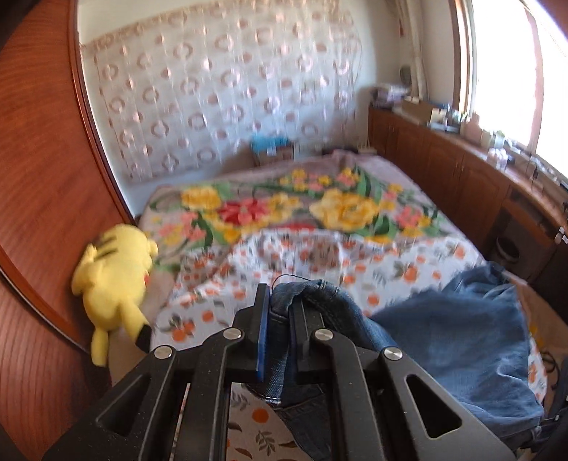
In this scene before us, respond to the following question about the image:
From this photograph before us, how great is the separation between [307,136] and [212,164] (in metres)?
0.84

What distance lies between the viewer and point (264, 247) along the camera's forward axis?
695mm

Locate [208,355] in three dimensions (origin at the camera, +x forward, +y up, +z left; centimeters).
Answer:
(6.5, -4.2, 2.6)

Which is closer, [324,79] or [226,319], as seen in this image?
[226,319]

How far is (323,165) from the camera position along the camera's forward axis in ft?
3.97

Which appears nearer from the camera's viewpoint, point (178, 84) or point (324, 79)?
point (178, 84)

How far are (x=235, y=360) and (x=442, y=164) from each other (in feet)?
5.50

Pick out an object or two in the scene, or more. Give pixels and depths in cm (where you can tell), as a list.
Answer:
- wooden wardrobe (40,174)
- yellow plush toy (113,280): 45.4 cm

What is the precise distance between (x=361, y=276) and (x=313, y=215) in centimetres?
41.3

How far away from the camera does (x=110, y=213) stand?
0.77 metres

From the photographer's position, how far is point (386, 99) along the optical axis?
1.56 metres

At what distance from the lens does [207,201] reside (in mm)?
994

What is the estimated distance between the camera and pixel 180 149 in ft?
5.25

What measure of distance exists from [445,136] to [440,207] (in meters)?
0.51

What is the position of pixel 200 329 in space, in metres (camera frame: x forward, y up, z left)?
(0.294, -0.146, 0.124)

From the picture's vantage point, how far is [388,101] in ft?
5.10

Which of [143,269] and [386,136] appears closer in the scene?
[143,269]

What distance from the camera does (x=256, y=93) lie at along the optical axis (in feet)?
4.96
